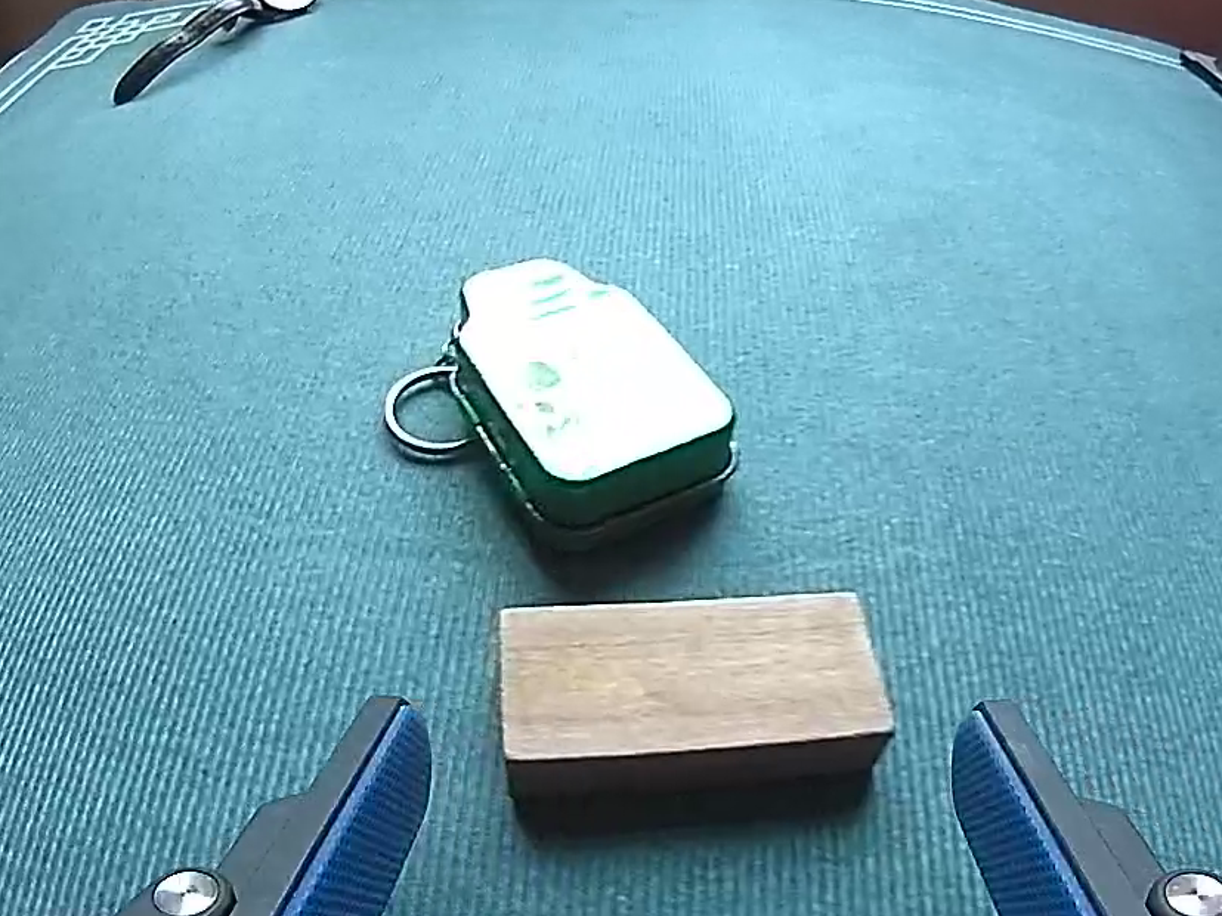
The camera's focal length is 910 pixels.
Which way along the image's horizontal axis does the wristwatch need to go to meet the brown wooden block @ (690, 696)? Reply with left or right. right
Is the brown wooden block @ (690, 696) too wide to fit between gripper fingers opened all the way to 20 millimetres? (yes/no) yes
Hey, in this wrist-cam shot, is the brown wooden block @ (690, 696) down or up from the wristwatch? down
Taking the wristwatch as the reference, is the brown wooden block @ (690, 696) farther or closer from the camera's point of view? closer
